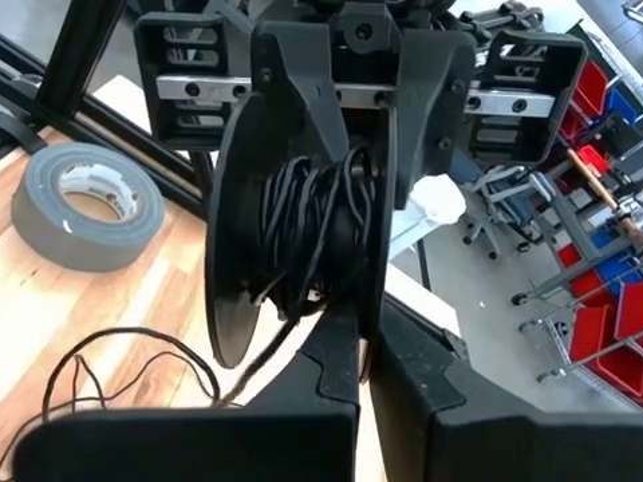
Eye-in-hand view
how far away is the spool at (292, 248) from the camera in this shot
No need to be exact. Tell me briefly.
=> Depth: 0.1 m.
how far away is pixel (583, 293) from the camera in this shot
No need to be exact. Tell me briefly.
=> Depth: 3.1 m.
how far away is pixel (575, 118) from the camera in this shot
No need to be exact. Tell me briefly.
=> Depth: 3.9 m.
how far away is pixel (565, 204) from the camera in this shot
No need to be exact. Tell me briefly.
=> Depth: 3.5 m.
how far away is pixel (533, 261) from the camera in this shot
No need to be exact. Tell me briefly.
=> Depth: 4.2 m.
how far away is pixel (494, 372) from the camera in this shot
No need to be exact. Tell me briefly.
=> Depth: 2.5 m.
